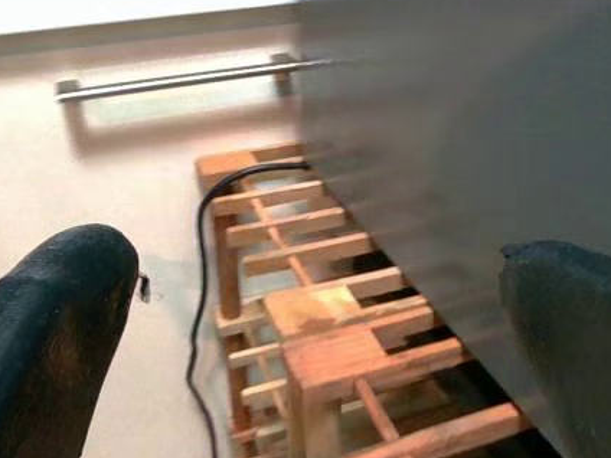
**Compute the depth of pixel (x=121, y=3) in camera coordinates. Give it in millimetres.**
412 mm

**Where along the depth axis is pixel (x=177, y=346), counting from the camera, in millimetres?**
613 mm

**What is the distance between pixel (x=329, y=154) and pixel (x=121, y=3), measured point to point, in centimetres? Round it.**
20 cm

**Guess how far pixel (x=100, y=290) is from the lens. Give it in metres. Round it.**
0.08 m

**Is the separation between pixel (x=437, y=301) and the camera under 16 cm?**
no

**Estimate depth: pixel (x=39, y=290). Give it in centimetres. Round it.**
7 cm

